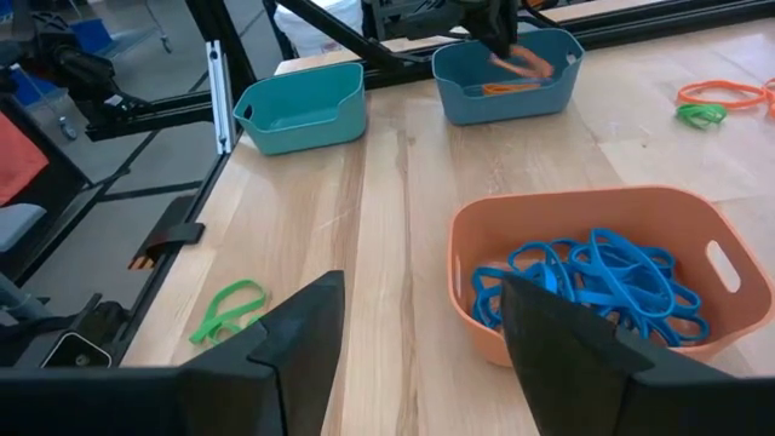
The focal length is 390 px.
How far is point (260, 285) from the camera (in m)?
0.329
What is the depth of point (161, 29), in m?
3.818
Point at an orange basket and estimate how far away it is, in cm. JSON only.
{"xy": [658, 216], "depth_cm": 25.2}
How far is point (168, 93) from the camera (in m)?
2.734
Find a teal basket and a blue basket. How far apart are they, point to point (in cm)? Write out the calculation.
Teal basket: pixel (299, 110), depth ≈ 52.7 cm
Blue basket: pixel (464, 68), depth ≈ 48.0 cm
Gap in the image plane ≈ 21.6 cm
Depth gap = 52.7 − 48.0 = 4.7 cm
Total distance = √(gap in the image plane² + depth gap²) = √(21.6² + 4.7²) = 22.1 cm
